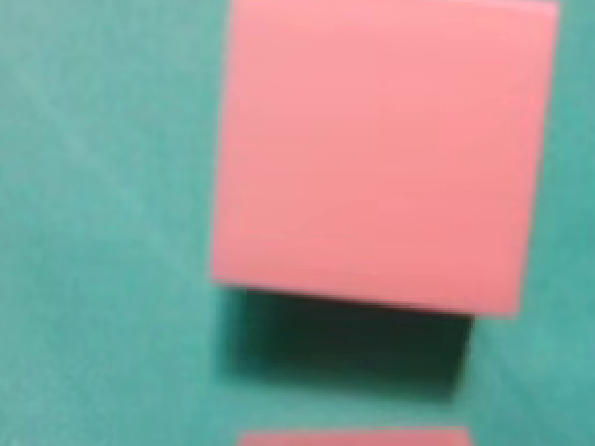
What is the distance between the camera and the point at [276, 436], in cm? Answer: 12.6 cm.
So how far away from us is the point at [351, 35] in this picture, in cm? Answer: 9.3 cm.
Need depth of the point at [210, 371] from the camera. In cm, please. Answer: 12.7 cm.
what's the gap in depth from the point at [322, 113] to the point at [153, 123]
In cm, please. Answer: 3.0 cm.
